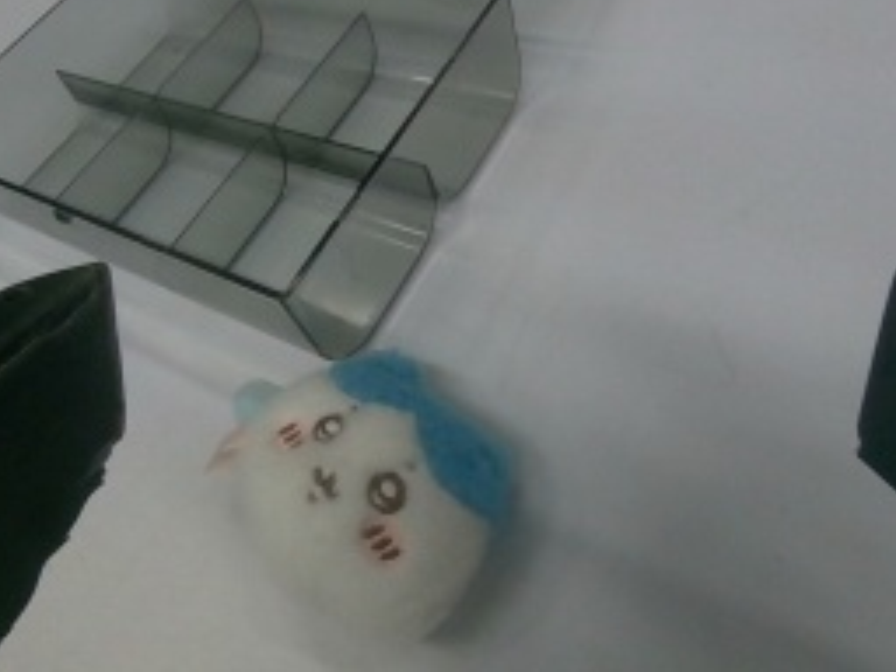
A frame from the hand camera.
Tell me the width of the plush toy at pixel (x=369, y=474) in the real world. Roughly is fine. 5 centimetres
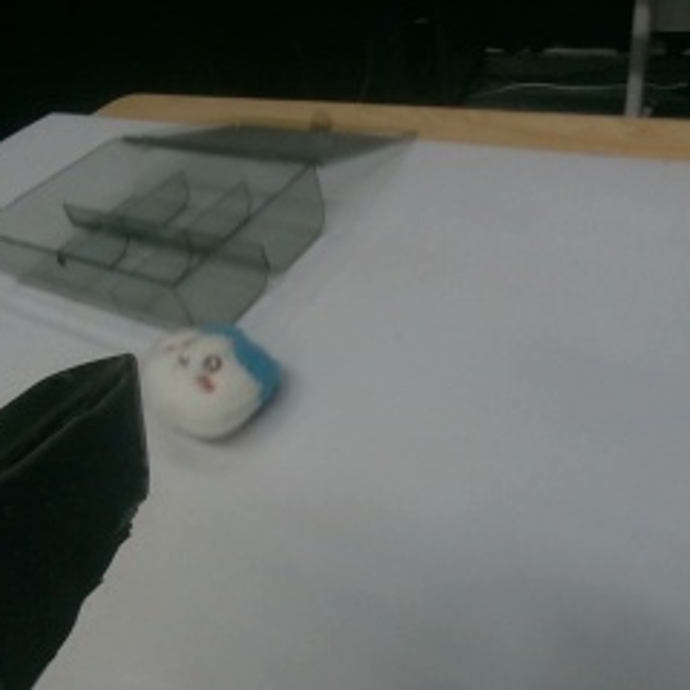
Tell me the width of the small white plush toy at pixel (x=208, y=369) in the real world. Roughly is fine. 5 centimetres
